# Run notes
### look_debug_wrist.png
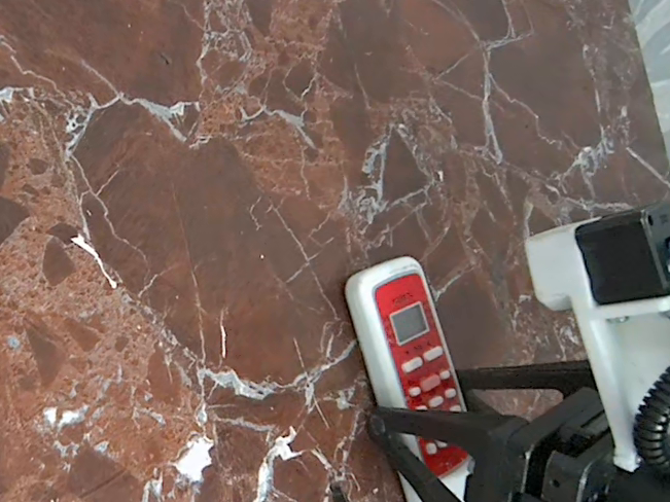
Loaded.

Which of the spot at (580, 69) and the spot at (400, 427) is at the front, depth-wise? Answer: the spot at (400, 427)
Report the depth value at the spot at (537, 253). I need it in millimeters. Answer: roughly 327 millimeters
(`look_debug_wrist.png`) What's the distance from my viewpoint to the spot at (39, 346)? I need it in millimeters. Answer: roughly 249 millimeters
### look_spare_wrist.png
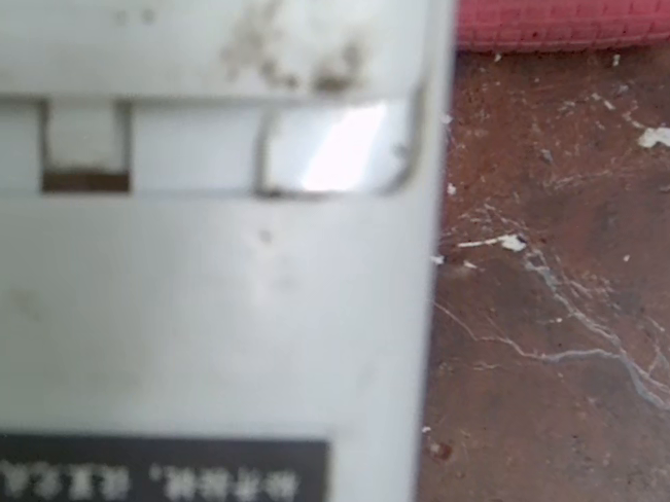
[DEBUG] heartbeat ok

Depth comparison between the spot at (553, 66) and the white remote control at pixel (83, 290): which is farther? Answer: the spot at (553, 66)
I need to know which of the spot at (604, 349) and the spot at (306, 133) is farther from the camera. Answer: the spot at (604, 349)
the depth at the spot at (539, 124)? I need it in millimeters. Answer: roughly 202 millimeters
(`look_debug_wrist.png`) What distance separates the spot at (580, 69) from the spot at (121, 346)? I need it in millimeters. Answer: roughly 495 millimeters
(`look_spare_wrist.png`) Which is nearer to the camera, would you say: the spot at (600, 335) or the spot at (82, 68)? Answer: the spot at (82, 68)
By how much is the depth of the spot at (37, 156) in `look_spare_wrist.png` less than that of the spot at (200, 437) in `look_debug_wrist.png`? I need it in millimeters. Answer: 251 millimeters
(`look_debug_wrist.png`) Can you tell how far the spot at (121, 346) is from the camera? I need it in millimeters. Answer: roughly 278 millimeters
